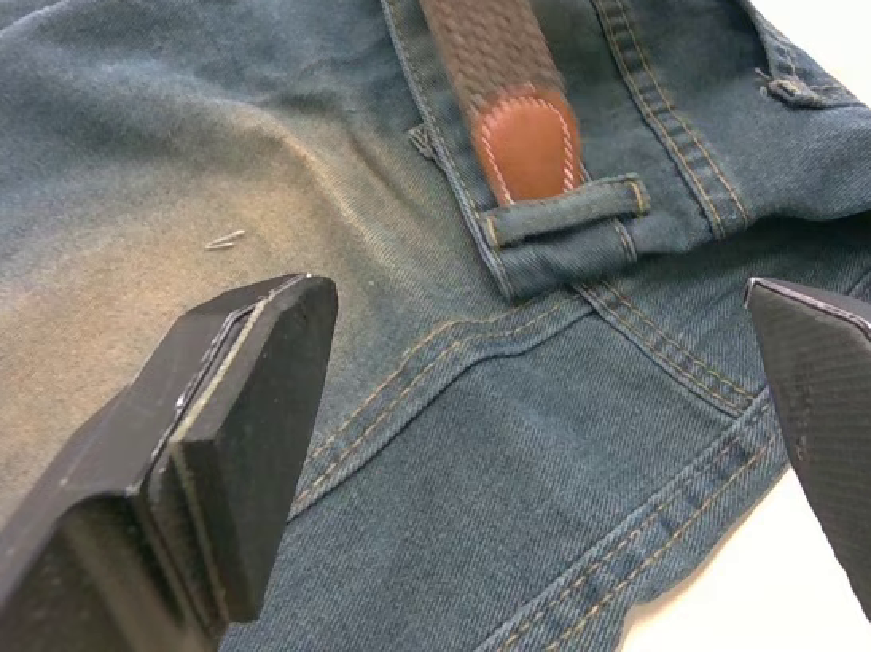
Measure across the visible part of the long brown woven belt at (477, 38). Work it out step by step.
Real size ≈ 3.3 cm
Edges: (440, 53), (534, 17)
Size in pixels = √((534 - 440)² + (53 - 17)²) = 101 px
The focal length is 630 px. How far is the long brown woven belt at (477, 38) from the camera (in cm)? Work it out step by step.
Depth = focal length · real size / size in pixels = 630 · 3.3 / 101 = 20.6 cm
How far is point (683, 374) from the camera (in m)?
0.181
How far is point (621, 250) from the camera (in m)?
0.192
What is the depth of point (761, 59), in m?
0.236
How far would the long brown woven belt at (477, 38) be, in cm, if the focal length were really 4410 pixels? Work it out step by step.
Depth = focal length · real size / size in pixels = 4410 · 3.3 / 101 = 144.1 cm
